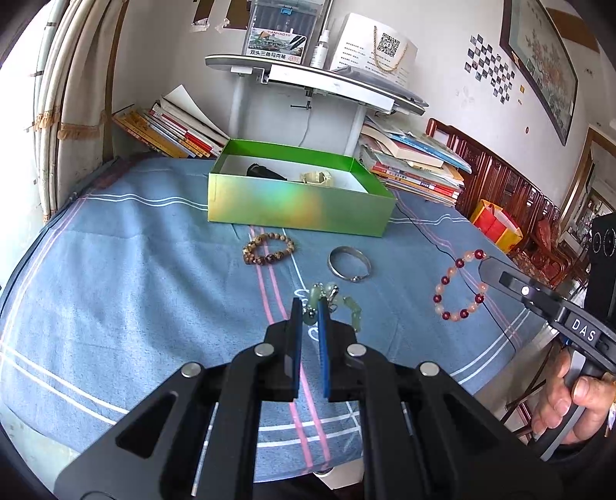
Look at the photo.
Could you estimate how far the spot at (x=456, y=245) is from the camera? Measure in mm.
435 mm
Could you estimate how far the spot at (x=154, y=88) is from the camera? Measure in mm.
439 mm
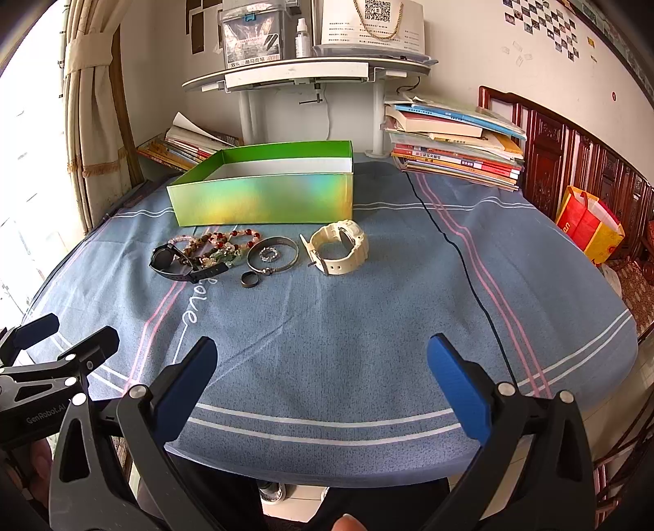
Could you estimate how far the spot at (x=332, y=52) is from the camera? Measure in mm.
337 mm
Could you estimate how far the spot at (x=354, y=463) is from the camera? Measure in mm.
121 mm
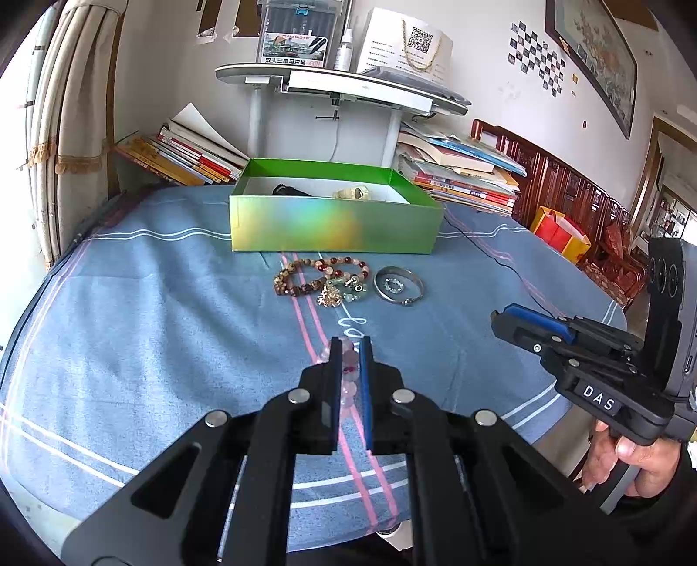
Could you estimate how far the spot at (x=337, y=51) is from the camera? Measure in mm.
408 mm
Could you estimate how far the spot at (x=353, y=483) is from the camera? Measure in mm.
128 mm
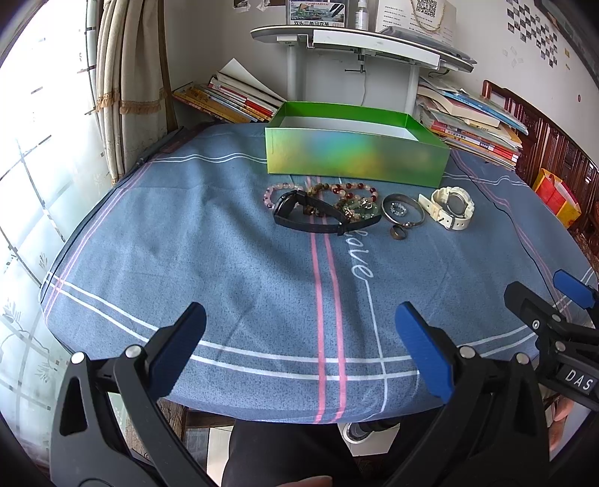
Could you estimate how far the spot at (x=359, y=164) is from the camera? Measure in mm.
308 mm
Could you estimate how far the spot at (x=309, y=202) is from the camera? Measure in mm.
249 mm
